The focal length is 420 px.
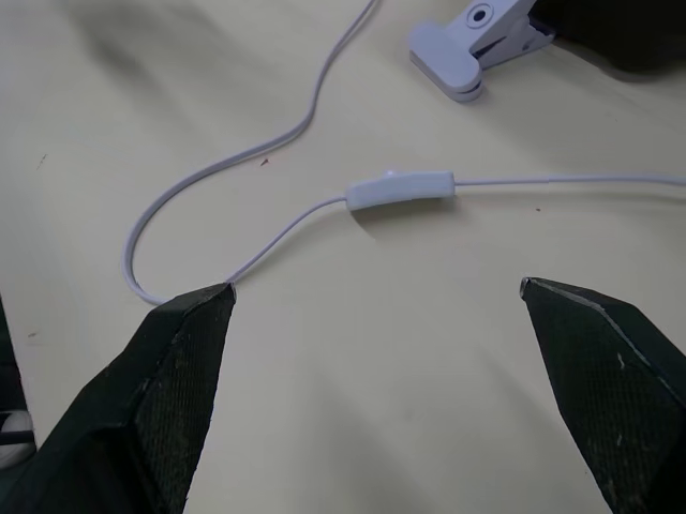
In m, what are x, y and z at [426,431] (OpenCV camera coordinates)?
(0.034, 0.068, 0.163)

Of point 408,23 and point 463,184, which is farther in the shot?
point 408,23

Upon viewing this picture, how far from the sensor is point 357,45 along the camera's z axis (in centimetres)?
32.2

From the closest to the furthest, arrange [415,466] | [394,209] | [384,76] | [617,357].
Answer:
[617,357] < [415,466] < [394,209] < [384,76]

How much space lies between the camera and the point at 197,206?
0.829 feet

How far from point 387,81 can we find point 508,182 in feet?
0.387

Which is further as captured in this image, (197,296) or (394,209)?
(394,209)

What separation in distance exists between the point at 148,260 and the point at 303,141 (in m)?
0.120

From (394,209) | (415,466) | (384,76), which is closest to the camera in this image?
(415,466)

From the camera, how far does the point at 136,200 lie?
0.258 meters

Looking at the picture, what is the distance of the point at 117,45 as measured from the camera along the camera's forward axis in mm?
341

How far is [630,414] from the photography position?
2.55 inches

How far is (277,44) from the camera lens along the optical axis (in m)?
0.329

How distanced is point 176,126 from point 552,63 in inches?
10.50

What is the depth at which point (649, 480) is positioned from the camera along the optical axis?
0.061 metres

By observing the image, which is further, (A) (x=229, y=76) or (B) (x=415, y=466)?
(A) (x=229, y=76)

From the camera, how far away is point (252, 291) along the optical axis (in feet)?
0.715

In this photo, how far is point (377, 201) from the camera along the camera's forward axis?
22.2cm

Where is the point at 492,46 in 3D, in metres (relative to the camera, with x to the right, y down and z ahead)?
(0.106, -0.143, 0.286)

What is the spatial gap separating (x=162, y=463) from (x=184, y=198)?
0.215 m

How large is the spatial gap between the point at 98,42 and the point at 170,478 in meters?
0.391

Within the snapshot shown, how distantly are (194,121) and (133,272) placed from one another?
0.389 ft

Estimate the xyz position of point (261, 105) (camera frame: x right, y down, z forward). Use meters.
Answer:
(-0.054, -0.106, 0.295)
